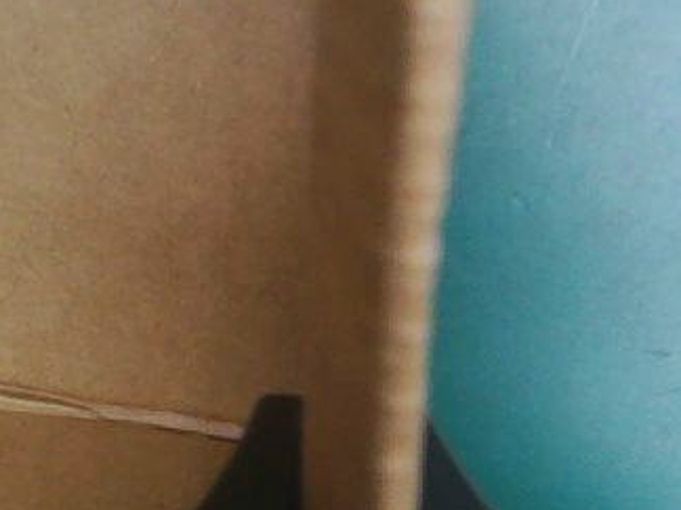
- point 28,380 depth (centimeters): 19
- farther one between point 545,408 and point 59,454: point 545,408
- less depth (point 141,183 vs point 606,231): point 141,183
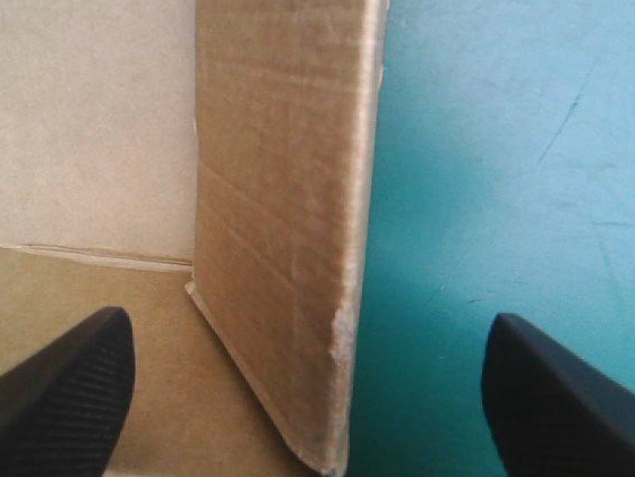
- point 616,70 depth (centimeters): 19
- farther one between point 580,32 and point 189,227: point 189,227
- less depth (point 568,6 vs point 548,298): point 568,6
